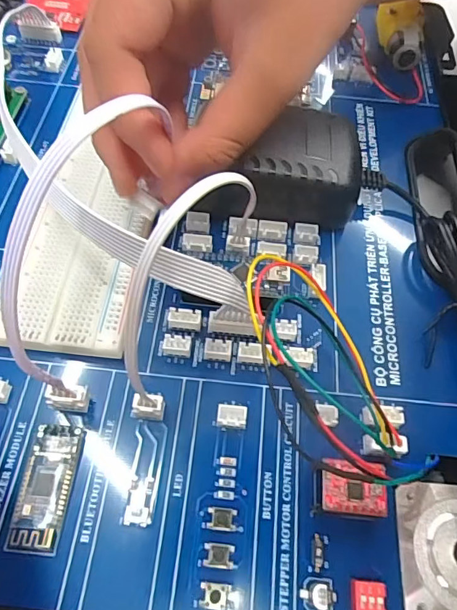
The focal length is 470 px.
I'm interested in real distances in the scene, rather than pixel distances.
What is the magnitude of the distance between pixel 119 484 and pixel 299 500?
0.203ft

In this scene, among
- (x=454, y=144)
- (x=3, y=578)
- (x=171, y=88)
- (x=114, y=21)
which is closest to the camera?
(x=114, y=21)

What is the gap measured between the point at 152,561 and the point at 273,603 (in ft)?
0.131

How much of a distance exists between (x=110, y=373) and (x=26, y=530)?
55 mm

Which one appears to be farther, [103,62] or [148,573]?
[148,573]

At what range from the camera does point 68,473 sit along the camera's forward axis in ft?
0.542

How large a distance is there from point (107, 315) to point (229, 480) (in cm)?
7.5

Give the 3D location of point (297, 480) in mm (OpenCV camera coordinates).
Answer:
(25, 60, 172)

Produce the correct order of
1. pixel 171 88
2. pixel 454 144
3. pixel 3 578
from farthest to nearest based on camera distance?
pixel 454 144 → pixel 171 88 → pixel 3 578

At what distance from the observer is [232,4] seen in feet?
0.452

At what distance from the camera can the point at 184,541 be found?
16.2 cm

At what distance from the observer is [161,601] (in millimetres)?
155

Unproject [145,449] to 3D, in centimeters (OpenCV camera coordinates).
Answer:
(-2.9, 5.0, 17.3)

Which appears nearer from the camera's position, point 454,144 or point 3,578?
point 3,578

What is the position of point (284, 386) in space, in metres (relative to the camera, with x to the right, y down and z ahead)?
(0.022, 0.030, 0.185)

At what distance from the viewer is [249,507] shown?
0.167 m

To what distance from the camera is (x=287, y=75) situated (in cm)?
14.8

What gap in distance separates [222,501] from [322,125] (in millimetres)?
158

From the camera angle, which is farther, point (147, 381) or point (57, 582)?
point (147, 381)

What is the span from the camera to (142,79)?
0.467ft

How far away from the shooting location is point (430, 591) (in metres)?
0.157

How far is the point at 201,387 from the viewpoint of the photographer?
0.184 meters
